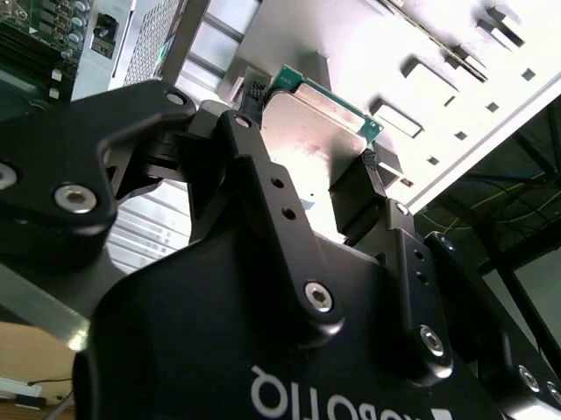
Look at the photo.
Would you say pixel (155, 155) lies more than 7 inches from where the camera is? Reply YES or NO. NO
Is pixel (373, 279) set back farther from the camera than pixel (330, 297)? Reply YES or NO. YES
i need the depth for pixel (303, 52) About 12.7 inches
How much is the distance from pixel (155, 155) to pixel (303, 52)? About 10.2 inches
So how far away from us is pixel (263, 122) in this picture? About 5.5 inches
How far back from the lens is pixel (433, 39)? About 12.2 inches
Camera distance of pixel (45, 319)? About 2.4 inches
